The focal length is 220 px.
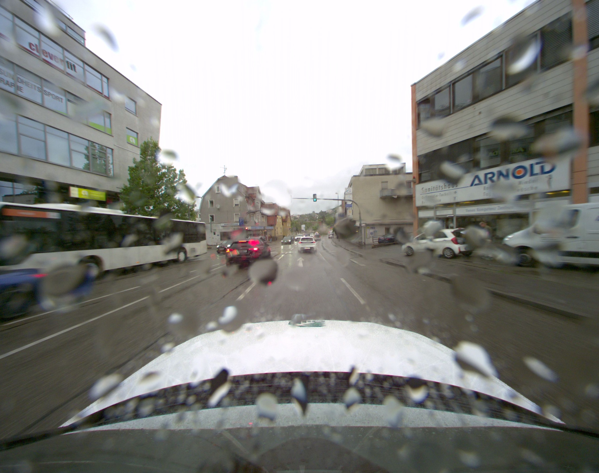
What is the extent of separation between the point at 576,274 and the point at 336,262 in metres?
8.39

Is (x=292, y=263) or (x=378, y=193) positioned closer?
(x=292, y=263)

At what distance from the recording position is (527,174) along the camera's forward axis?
10.4 m

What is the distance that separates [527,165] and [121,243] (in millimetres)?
19840

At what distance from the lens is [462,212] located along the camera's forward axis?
43.1 feet

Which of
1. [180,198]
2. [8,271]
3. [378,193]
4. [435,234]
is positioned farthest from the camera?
[378,193]

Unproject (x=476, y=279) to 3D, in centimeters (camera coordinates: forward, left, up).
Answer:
(671, -517, -130)

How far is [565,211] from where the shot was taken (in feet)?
24.4

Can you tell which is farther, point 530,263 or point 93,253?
point 93,253

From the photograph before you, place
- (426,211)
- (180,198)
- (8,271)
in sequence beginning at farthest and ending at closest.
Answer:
(180,198)
(426,211)
(8,271)

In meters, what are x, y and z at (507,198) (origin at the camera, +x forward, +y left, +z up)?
(12.26, -11.13, 1.99)

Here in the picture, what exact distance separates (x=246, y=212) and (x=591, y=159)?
136 ft

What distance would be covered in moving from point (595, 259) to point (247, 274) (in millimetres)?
11556

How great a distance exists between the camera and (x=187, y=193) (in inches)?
1000

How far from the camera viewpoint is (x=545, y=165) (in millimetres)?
9817

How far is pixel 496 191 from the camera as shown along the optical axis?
11.4 meters

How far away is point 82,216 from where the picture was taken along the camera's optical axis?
8.73 m

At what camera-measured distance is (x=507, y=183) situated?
11.0 meters

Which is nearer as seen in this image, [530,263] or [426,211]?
[530,263]

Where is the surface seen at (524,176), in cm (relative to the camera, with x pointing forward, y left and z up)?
(1047, -1031, 271)

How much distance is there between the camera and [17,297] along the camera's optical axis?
4716 millimetres

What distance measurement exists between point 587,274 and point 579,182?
15.6ft

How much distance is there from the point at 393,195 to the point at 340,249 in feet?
55.0
